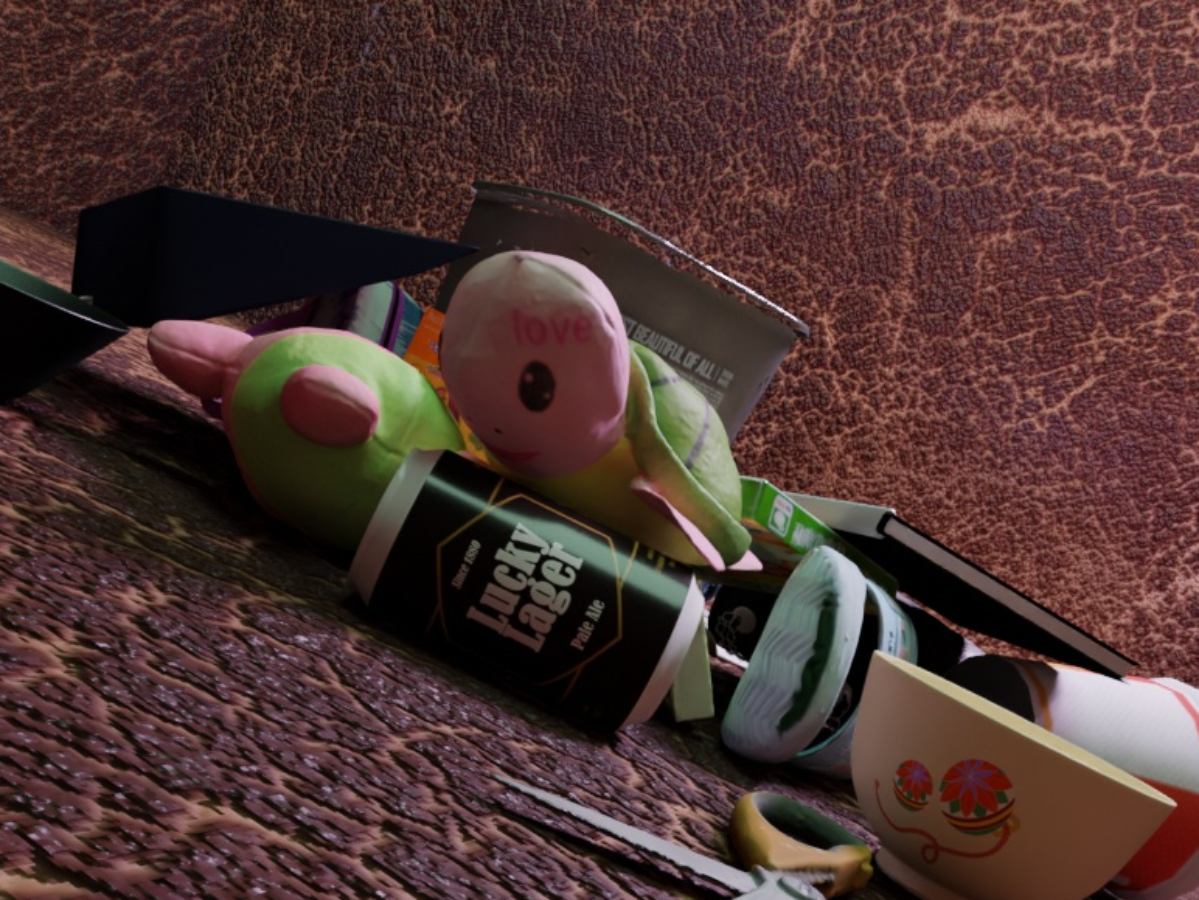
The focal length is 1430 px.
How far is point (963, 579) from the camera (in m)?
0.786
